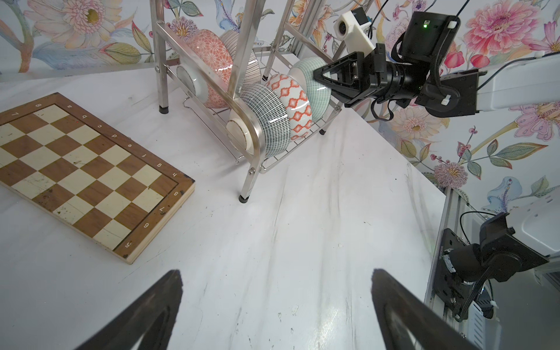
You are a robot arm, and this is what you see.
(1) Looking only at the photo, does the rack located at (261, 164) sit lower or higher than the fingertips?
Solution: higher
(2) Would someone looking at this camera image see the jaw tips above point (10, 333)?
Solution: yes
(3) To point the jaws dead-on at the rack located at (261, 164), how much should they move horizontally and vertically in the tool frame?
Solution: 0.8 in to the left and 1.2 in down
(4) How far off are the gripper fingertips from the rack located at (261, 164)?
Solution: 7.6 in
